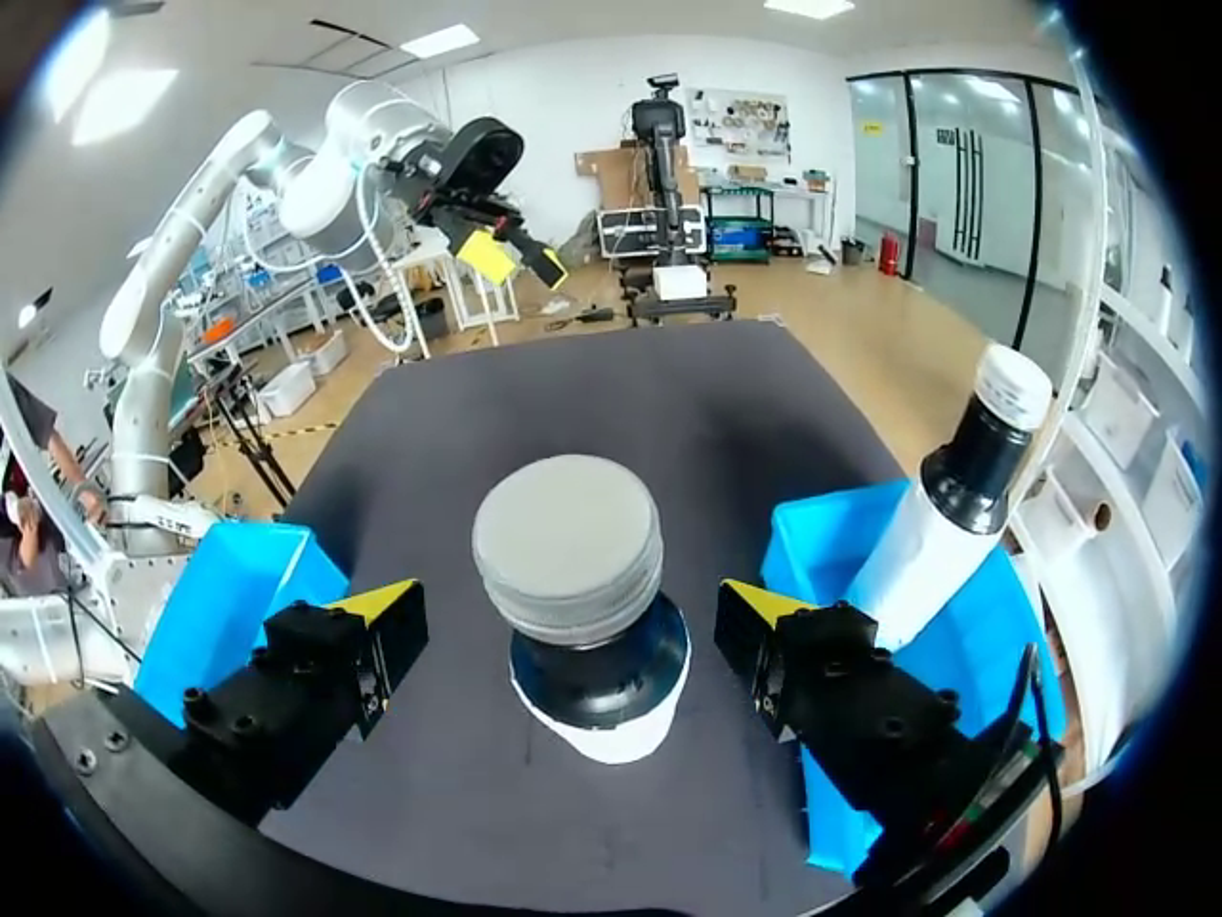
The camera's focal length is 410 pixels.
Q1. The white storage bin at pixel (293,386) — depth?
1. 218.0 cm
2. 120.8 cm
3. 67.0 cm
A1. 1.

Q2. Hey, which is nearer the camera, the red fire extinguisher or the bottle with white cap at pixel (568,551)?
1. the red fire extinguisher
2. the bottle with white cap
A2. 2.

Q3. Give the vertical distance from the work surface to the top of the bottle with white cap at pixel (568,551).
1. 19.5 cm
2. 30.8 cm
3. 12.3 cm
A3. 1.

